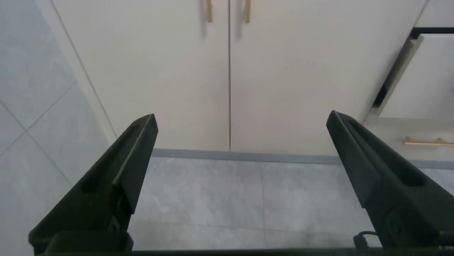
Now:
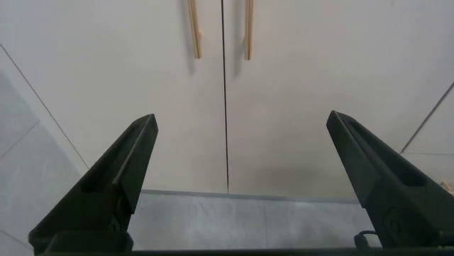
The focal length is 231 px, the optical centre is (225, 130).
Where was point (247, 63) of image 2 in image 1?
[248, 27]
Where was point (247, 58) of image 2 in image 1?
[247, 22]
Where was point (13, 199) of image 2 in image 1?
[60, 139]
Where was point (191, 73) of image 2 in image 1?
[204, 37]
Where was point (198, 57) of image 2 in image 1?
[210, 21]
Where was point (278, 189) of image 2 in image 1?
[272, 147]
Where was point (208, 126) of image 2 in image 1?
[215, 84]
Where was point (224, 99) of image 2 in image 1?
[228, 60]
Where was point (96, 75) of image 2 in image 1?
[129, 38]
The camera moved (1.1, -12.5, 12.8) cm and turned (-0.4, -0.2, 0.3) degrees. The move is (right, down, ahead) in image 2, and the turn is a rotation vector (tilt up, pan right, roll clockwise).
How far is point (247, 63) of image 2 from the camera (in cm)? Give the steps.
Match in image 1: (248, 27)
Lens distortion: small
Without the rotation = (248, 27) rotated by (0.4, 0.2, -0.3) degrees = (248, 25)
Shift in y = 25 - 63 = -38 px
Pixels from centre = 25 - 130 = -105 px
Depth = (focal length · move down - pixels from centre · move ahead) / shift = (231 · (-12.5) - (-105) · 12.8) / (-38) = (-2887.5 - (-1344)) / (-38) = -1543.5 / (-38) = 40.6 cm
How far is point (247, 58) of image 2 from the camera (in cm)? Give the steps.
Match in image 1: (247, 22)
Lens distortion: small
Without the rotation = (247, 22) rotated by (0.4, 0.2, -0.3) degrees = (247, 20)
Shift in y = 20 - 58 = -38 px
Pixels from centre = 20 - 130 = -110 px
Depth = (focal length · move down - pixels from centre · move ahead) / shift = (231 · (-12.5) - (-110) · 12.8) / (-38) = (-2887.5 - (-1408)) / (-38) = -1479.5 / (-38) = 38.9 cm
